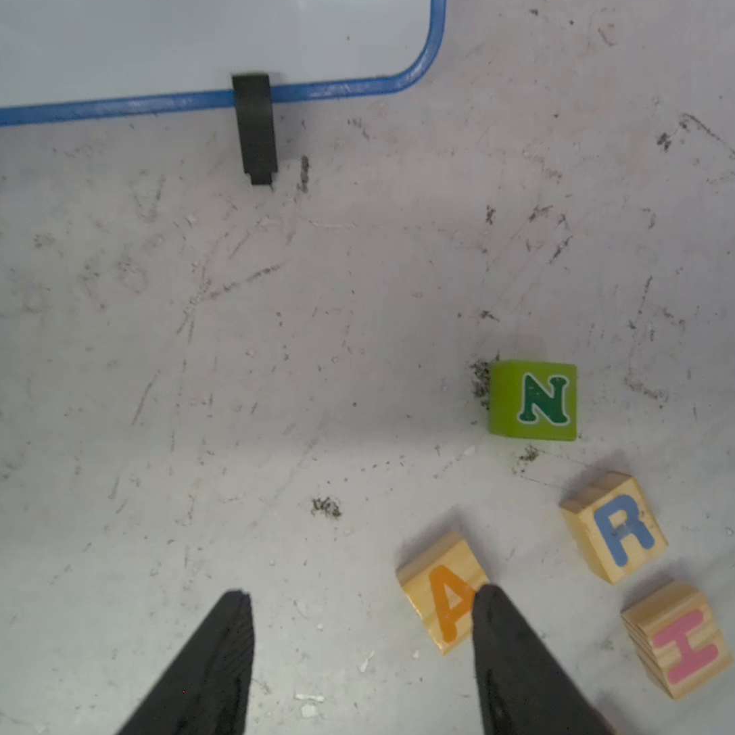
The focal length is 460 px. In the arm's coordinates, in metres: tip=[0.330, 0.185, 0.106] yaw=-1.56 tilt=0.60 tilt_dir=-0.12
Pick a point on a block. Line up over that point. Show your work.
Block: at (612, 523)
Spot straight below the gripper: (341, 520)
Gap right in the image ≈ 0.111 m
Gap up in the image ≈ 0.001 m
Image right, in the arm's axes = (cos(yaw), sin(yaw)) = (cos(-1.56), sin(-1.56)) = (0.011, -1.000)
Image up, in the arm's axes = (-sin(yaw), cos(yaw)) = (1.000, 0.011)
Move = gap right × image right + gap up × image up = 0.111 × (0.011, -1.000) + 0.001 × (1.000, 0.011) = (0.002, -0.111) m
Target = tip + move = (0.330, 0.185) + (0.002, -0.111) = (0.332, 0.074) m
Distance to move = √(0.002² + (-0.111)²) = 0.111 m
Lined up already (within 0.02 m)? 0.111 ≥ 0.02, so no
